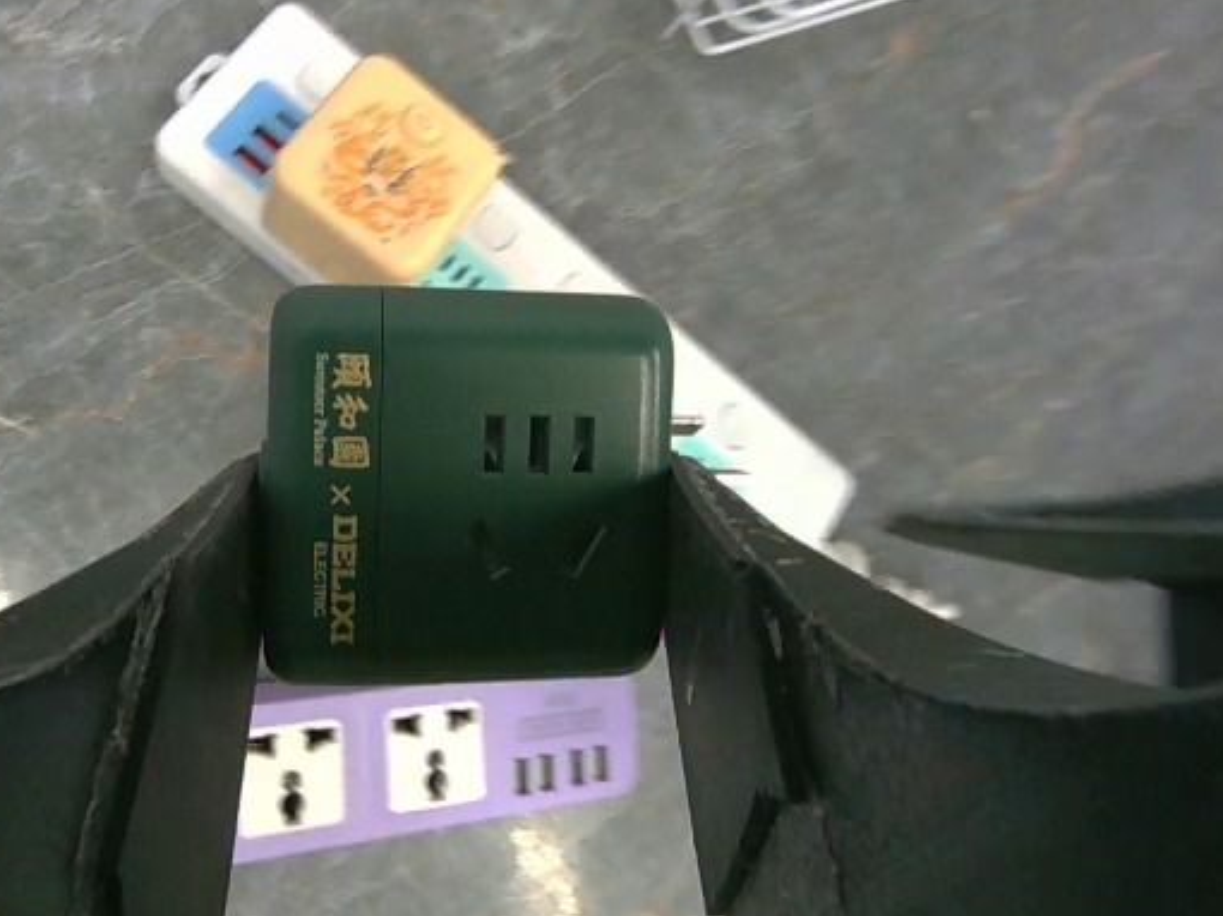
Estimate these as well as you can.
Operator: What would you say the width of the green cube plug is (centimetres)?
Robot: approx. 5.8 cm
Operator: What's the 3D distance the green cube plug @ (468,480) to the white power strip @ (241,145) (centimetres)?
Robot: approx. 23.8 cm
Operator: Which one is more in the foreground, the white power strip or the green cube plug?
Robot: the green cube plug
